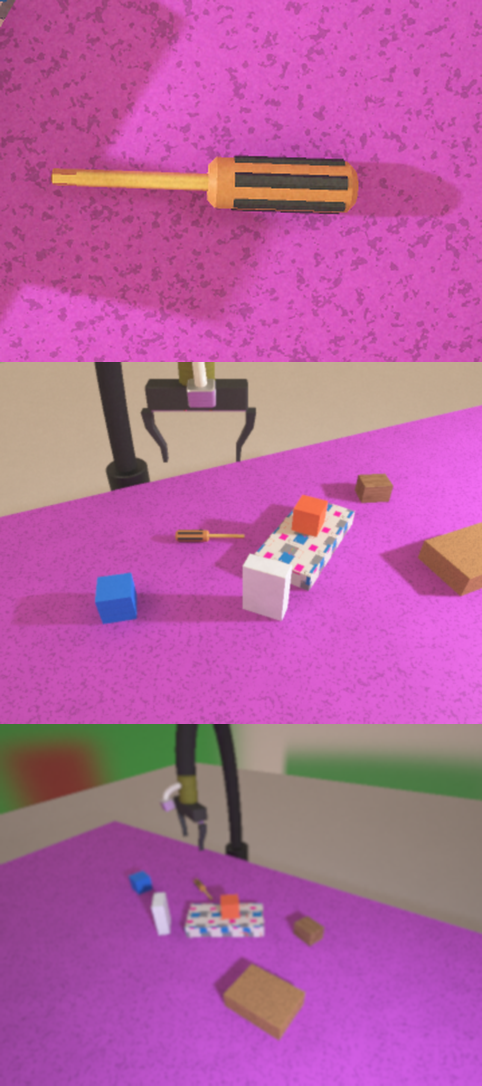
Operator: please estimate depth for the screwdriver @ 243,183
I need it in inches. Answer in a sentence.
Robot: The depth is 10.4 inches.
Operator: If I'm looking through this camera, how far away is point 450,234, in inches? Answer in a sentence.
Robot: It's about 11.8 inches away.
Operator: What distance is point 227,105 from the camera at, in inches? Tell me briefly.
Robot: Estimated at 10.9 inches.
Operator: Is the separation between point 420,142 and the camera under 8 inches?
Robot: no
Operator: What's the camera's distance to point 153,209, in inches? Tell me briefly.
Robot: Around 11.2 inches.
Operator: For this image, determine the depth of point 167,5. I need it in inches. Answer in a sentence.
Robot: Its depth is about 10.5 inches.
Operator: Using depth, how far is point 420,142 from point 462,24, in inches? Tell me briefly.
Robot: Roughly 1.9 inches.
